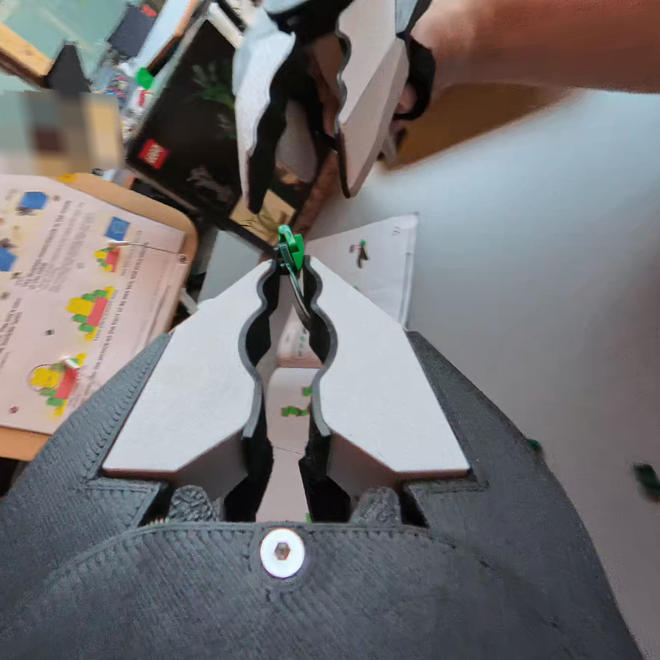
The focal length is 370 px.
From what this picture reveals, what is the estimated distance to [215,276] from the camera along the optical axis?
0.69 metres

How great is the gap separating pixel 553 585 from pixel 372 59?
0.533ft

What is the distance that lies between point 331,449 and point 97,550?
40 mm

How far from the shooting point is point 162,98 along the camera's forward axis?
1.226 feet

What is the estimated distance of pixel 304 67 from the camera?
0.17m

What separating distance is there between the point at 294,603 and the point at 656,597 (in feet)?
0.96

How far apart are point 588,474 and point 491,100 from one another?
39.4cm

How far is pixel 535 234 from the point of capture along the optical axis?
0.35 metres

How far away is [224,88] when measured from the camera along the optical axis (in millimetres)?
412

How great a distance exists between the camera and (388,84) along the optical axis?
136 mm

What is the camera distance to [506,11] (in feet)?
0.73

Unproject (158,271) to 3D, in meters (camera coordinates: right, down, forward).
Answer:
(-0.230, -0.080, 0.461)

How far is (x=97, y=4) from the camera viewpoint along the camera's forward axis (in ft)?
12.48

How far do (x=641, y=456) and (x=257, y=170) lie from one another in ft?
0.96

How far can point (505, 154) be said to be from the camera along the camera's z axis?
1.289 feet

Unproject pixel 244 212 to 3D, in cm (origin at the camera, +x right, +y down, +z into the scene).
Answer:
(-12.1, -16.4, 48.2)

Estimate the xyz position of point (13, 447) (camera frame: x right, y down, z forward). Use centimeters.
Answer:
(-33.2, 12.0, 36.6)
